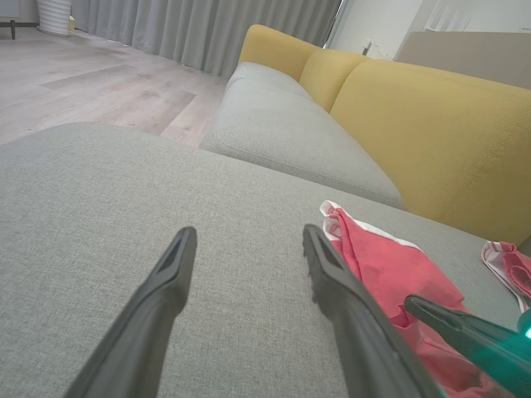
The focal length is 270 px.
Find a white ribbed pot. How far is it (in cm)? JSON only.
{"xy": [52, 25], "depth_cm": 254.5}
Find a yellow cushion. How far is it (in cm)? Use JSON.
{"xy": [482, 148], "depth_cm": 60.0}
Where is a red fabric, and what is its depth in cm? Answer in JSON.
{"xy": [394, 268], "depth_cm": 22.7}
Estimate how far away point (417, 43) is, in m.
1.483
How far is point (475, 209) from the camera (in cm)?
63.9
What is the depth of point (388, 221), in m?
0.428
